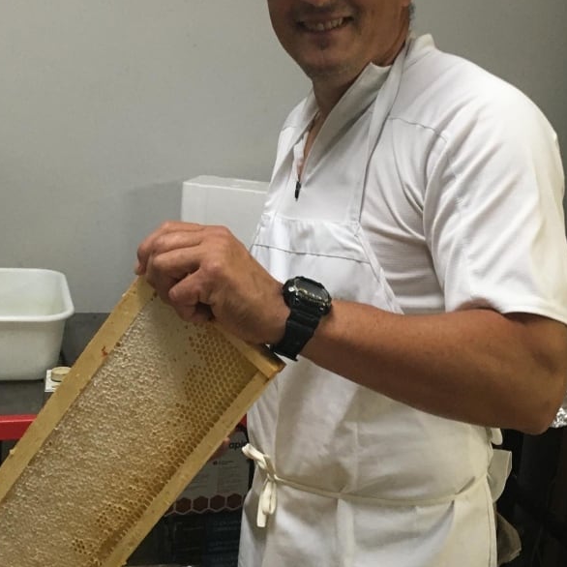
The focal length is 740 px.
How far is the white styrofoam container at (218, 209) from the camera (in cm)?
184.5
